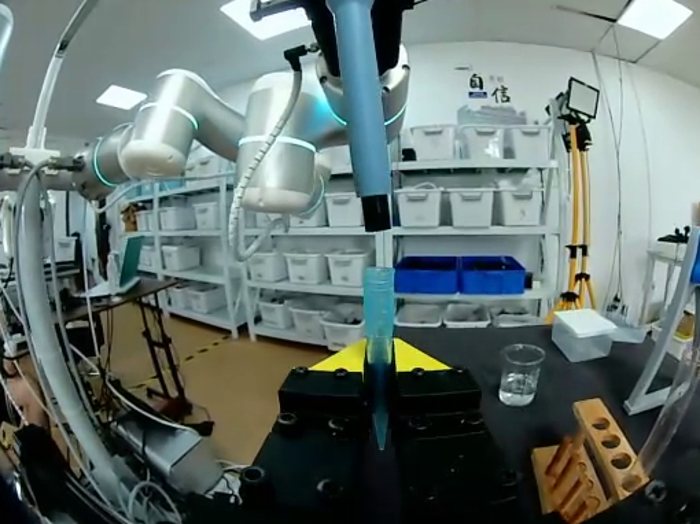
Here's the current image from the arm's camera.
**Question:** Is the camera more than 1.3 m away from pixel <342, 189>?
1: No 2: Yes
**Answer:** 2: Yes

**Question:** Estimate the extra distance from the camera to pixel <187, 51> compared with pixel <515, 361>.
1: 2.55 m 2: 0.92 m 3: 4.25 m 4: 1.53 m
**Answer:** 4: 1.53 m

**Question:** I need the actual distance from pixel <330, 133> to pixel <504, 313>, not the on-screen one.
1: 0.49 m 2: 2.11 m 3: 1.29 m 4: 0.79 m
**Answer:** 2: 2.11 m

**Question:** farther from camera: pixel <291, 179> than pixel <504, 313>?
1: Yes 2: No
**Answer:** 2: No

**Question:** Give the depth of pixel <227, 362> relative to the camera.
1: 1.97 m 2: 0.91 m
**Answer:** 1: 1.97 m

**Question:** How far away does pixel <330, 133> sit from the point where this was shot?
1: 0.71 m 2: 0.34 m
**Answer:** 2: 0.34 m

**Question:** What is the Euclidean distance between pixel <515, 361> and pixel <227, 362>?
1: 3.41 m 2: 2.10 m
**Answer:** 2: 2.10 m

